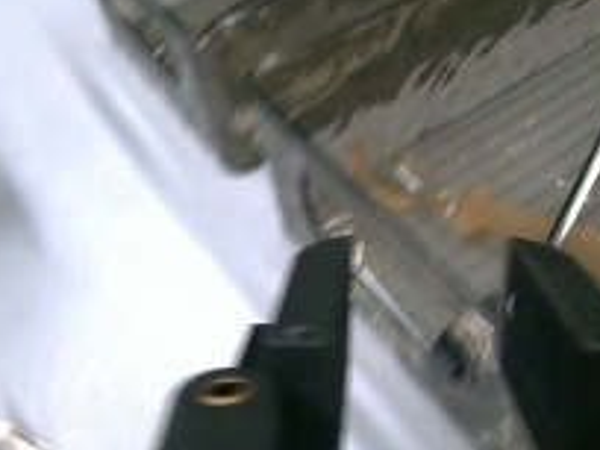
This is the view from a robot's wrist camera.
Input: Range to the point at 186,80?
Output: Depth: 0.274 m.
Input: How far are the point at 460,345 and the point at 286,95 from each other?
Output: Around 0.111 m, point to point.
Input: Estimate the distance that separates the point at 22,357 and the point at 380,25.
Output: About 0.183 m.
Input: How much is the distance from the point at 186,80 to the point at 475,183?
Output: I'd say 0.129 m.
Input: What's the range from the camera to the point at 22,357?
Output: 0.250 m from the camera.
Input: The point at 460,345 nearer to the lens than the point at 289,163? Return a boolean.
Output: True
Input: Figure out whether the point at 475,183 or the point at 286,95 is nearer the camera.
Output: That's the point at 286,95.
